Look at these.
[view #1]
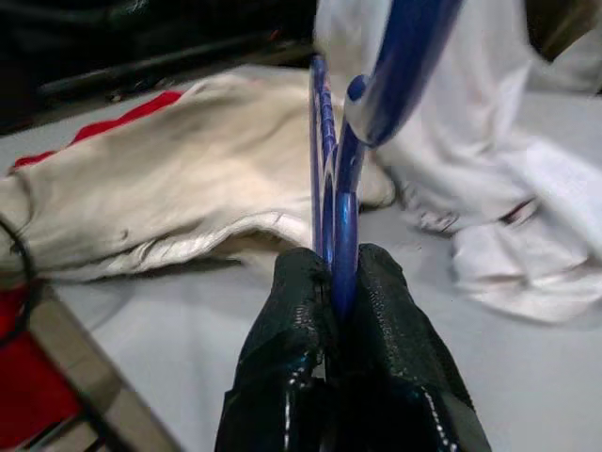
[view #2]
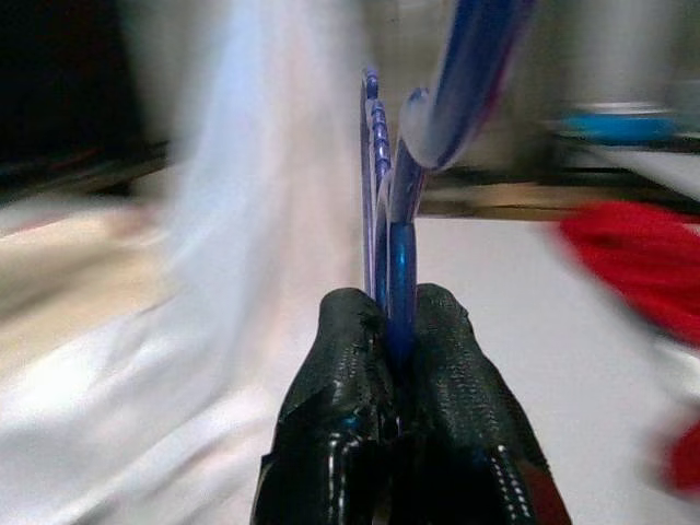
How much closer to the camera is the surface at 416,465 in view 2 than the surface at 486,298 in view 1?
18.8 cm
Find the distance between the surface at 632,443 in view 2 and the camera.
28.6 cm
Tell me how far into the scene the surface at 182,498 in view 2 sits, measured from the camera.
23.7 cm
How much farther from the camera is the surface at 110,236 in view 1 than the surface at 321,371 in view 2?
23.0 cm
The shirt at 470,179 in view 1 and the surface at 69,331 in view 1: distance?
30.4 cm
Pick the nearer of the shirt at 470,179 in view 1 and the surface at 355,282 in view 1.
the surface at 355,282 in view 1
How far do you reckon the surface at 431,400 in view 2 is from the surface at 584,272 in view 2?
53.6 cm
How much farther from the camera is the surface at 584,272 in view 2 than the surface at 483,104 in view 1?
21.5 cm
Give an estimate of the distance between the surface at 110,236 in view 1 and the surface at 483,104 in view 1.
31.4 cm
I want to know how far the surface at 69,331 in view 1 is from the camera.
25.9 cm
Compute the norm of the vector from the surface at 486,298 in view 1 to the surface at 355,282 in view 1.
20.9 cm
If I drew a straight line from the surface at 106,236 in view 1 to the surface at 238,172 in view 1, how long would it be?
11.8 cm
